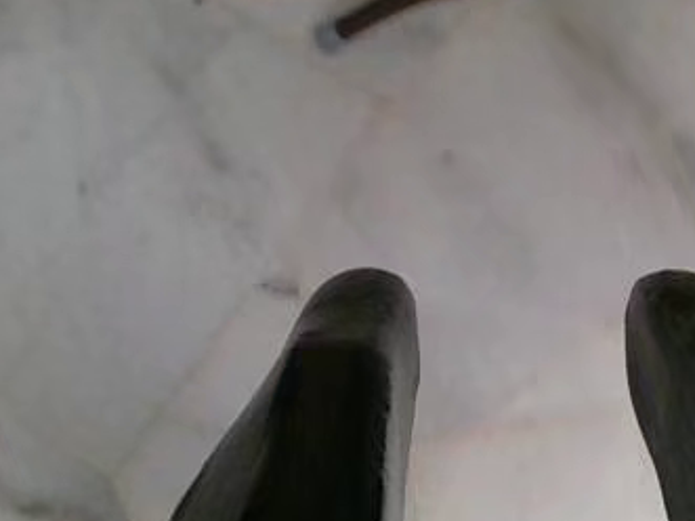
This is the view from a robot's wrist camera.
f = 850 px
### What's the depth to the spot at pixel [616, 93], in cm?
Estimated at 73.7 cm.

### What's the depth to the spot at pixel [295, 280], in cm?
Looks like 71.3 cm.

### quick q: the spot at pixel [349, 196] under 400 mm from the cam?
no

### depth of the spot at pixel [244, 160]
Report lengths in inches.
It's roughly 29.2 in from the lens.

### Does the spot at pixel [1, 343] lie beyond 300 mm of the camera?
yes

